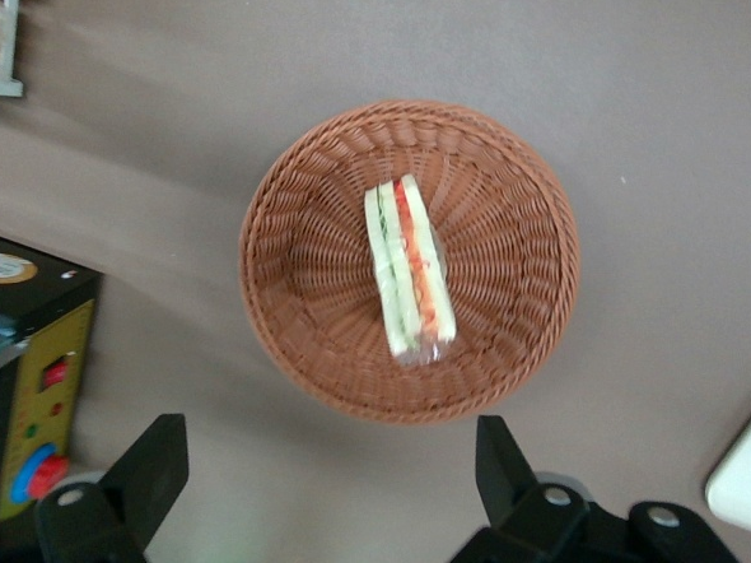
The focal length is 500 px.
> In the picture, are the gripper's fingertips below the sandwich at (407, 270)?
Yes.
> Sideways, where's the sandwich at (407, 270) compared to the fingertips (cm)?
About 4.1 centimetres to the right.
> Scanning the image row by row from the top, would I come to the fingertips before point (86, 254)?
No.
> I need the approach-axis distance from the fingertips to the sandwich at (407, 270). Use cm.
The sandwich at (407, 270): 22.6 centimetres.
